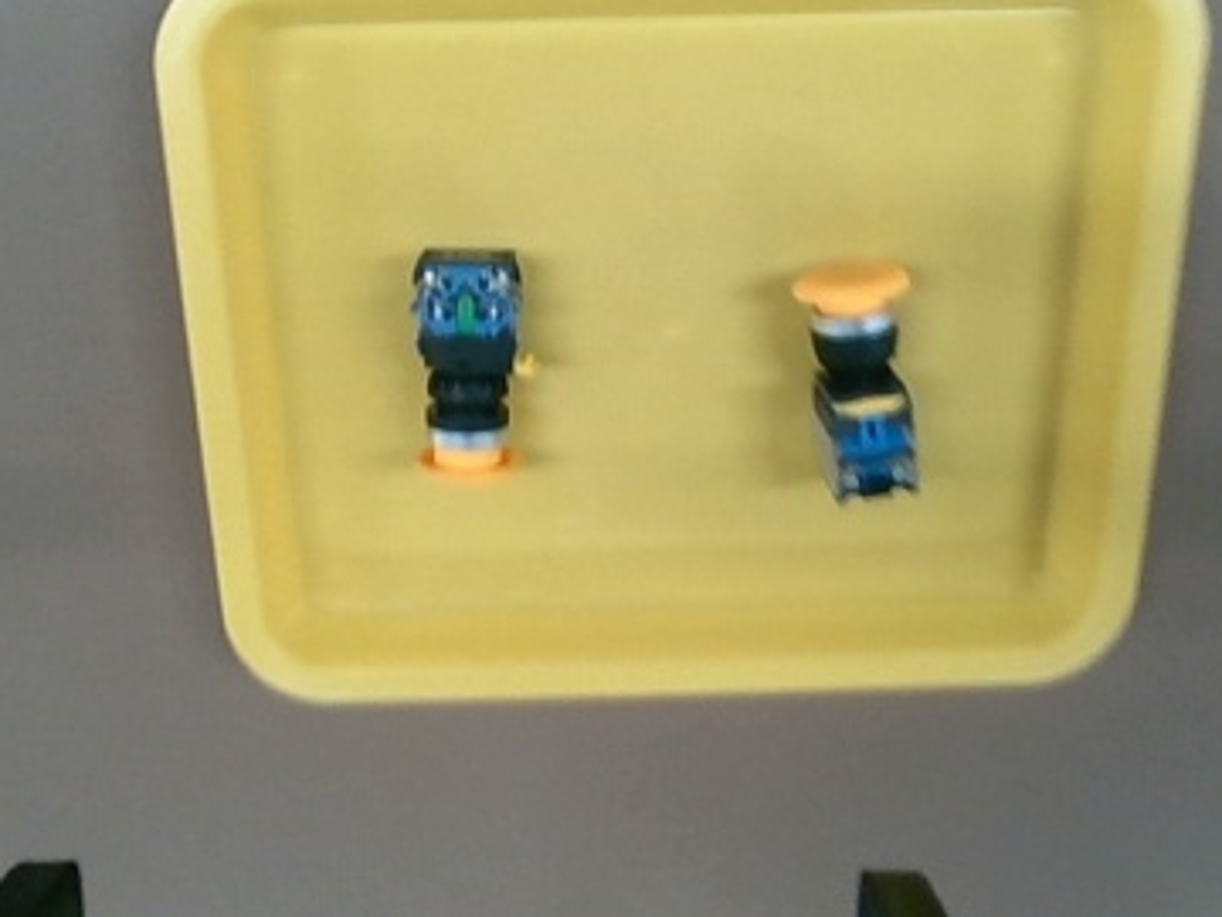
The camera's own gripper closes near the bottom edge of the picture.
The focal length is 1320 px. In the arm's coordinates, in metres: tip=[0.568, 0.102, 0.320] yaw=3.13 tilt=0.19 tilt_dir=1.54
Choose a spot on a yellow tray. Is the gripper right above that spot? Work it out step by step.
Yellow tray: pixel (680, 123)
Going straight down, the gripper lands at: (535, 323)
Offset right in the picture ≈ 0.050 m
Offset up in the picture ≈ 0.070 m
Picture right, in the arm's axes = (cos(yaw), sin(yaw)) = (cos(3.13), sin(3.13)) = (-1.000, 0.012)
Picture up, in the arm's axes = (-sin(yaw), cos(yaw)) = (-0.012, -1.000)
Move = offset right · picture right + offset up · picture up = 0.050 · (-1.000, 0.012) + 0.070 · (-0.012, -1.000) = (-0.051, -0.069) m
Goal = tip + move = (0.568, 0.102) + (-0.051, -0.069) = (0.517, 0.033) m
Length of the move = √((-0.051)² + (-0.069)²) = 0.086 m
Lined up (within 0.02 m)? 0.086 ≥ 0.02, so no
